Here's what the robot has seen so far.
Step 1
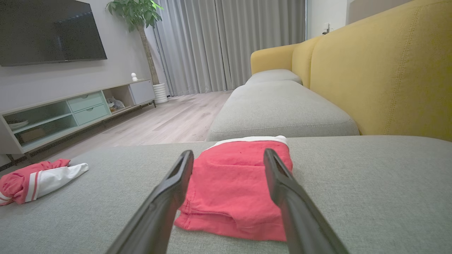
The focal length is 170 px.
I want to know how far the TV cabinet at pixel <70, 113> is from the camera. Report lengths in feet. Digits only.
5.9
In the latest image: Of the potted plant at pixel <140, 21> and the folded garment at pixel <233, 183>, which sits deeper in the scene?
potted plant
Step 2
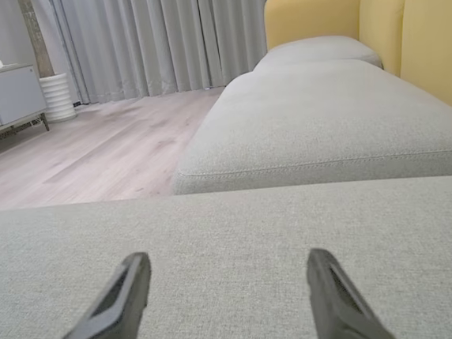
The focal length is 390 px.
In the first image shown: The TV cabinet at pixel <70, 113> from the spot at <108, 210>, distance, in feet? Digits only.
7.0
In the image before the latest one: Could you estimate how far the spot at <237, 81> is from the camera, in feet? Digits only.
11.9
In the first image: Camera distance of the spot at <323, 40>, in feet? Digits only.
3.8
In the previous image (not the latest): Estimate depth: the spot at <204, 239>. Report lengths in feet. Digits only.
0.7
